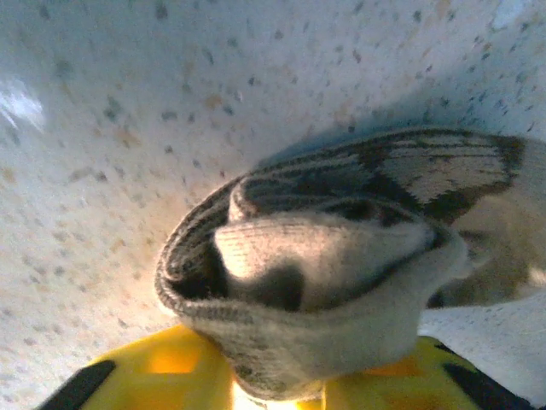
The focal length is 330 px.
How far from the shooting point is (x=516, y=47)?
8.3cm

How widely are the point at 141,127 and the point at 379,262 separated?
5.6cm

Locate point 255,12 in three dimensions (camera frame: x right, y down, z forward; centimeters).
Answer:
(-0.3, -3.6, 6.2)

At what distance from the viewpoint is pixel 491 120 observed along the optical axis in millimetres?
96

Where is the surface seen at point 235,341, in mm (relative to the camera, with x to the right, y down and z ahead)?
(-7, 27, 65)

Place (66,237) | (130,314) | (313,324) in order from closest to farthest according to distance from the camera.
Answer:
(313,324), (66,237), (130,314)

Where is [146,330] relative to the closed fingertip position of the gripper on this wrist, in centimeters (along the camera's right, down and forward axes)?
(-4.4, 0.8, 1.8)

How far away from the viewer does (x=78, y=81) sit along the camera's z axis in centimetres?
6.0

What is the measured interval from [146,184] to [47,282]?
4.0cm

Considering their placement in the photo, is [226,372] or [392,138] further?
[392,138]

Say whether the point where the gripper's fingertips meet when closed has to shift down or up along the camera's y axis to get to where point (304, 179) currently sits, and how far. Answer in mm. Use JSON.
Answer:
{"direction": "up", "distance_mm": 40}

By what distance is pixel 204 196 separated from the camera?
84mm

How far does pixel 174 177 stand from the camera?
0.257ft

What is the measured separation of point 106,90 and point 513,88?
0.337ft

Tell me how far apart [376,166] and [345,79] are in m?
0.02

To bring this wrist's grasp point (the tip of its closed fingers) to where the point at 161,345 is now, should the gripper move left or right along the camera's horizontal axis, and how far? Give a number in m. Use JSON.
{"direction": "left", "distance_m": 0.025}

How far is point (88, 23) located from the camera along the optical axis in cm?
5.6

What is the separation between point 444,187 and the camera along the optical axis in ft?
0.30

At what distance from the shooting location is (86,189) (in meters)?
0.07

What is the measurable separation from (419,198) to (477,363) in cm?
22.4

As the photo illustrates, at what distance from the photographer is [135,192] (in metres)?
0.08

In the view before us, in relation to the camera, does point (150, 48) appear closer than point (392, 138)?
Yes

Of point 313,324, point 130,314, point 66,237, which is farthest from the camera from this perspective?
point 130,314

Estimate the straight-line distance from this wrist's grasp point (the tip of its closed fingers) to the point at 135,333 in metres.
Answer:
0.05

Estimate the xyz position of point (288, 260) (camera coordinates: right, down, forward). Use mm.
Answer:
(3, 12, 69)

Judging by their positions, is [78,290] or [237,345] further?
[78,290]
